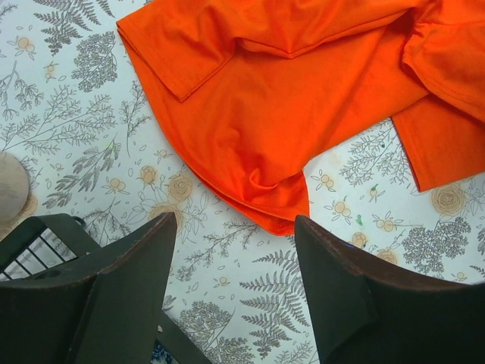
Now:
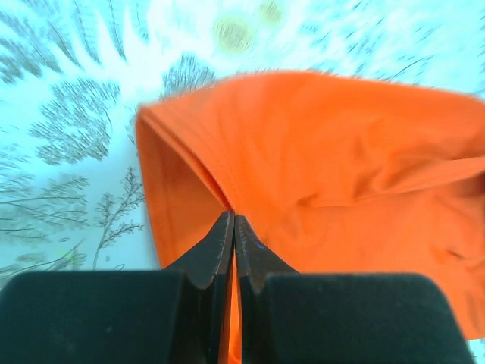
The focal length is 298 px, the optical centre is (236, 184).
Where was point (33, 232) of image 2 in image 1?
[87, 135]
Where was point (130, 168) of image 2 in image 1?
[133, 81]
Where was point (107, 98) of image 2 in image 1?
[108, 42]
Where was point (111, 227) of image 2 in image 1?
[131, 122]
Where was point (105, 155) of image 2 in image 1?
[116, 77]
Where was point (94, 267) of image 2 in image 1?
[127, 150]
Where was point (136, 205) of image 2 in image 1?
[143, 104]
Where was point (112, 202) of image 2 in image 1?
[128, 106]
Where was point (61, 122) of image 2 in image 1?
[87, 65]
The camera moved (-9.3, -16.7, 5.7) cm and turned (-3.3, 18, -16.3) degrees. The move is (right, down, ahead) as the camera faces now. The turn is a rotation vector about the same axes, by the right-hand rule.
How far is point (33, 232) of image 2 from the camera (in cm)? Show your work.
Match in image 1: (87, 135)
Lens distortion: small
With the camera's turn undone = (87, 135) rotated by (3.3, -18, 16.3) degrees = (-30, 37)
Shift in y = 37 - 232 = -195 px
Pixels from centre = 37 - 184 = -147 px
Depth = (focal length * move down - pixels from centre * move ahead) / shift = (298 * (-16.7) - (-147) * 5.7) / (-195) = (-4976.6 - (-837.9)) / (-195) = -4138.7 / (-195) = 21.2 cm
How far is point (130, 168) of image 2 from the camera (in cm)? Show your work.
Match in image 1: (133, 81)
Lens distortion: small
With the camera's turn undone = (133, 81) rotated by (3.3, -18, 16.3) degrees = (53, -2)
Shift in y = -2 - 168 = -170 px
Pixels from centre = -2 - 184 = -186 px
Depth = (focal length * move down - pixels from centre * move ahead) / shift = (298 * (-16.7) - (-186) * 5.7) / (-170) = (-4976.6 - (-1060.2)) / (-170) = -3916.4 / (-170) = 23.0 cm
